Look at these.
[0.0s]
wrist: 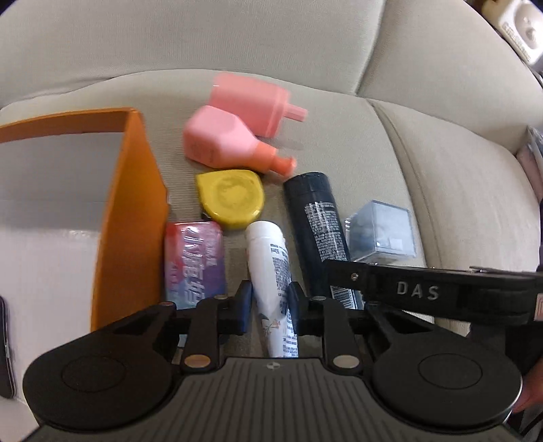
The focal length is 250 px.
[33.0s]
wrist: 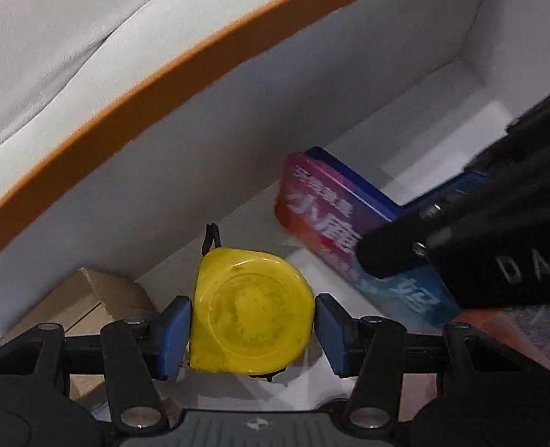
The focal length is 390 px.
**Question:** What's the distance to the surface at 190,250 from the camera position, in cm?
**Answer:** Roughly 19.7 centimeters.

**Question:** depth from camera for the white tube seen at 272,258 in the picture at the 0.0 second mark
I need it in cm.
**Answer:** Depth: 14.7 centimeters.

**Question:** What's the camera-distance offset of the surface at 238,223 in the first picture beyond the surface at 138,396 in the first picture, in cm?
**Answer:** It's 14.8 centimeters deeper.

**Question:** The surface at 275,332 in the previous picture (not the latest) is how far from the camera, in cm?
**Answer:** 13.3 centimeters from the camera.

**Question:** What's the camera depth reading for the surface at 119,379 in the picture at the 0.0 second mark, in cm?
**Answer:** About 4.7 centimeters.

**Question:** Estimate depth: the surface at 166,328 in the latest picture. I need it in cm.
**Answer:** That's 10.4 centimeters.

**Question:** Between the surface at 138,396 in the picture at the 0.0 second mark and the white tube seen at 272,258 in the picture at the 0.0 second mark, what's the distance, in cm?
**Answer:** roughly 11.0 centimeters

